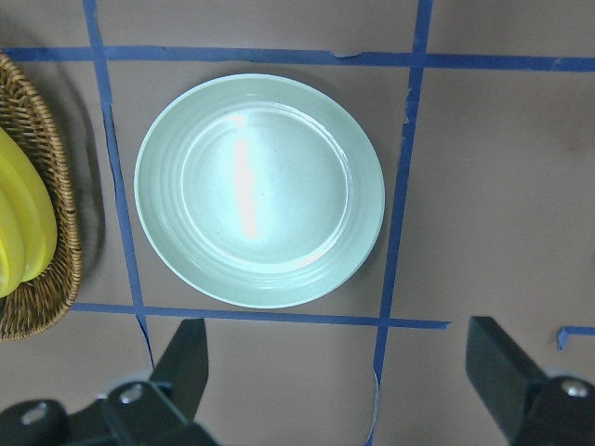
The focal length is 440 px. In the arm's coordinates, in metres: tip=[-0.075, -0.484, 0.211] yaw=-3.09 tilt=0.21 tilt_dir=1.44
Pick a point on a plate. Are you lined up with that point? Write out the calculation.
Plate: pixel (258, 186)
Spot straight below the gripper: (333, 168)
Error right in the image ≈ -0.062 m
Error up in the image ≈ -0.015 m
Image right, in the arm's axes = (cos(yaw), sin(yaw)) = (cos(-3.09), sin(-3.09)) = (-0.999, -0.052)
Image up, in the arm's axes = (-sin(yaw), cos(yaw)) = (0.052, -0.999)
Move = error right · image right + error up · image up = -0.062 · (-0.999, -0.052) + (-0.015) · (0.052, -0.999) = (0.061, 0.018) m
Target = tip + move = (-0.075, -0.484) + (0.061, 0.018) = (-0.014, -0.466) m
Length of the move = √(0.061² + 0.018²) = 0.064 m
Lined up (within 0.02 m)? 0.064 ≥ 0.02, so no
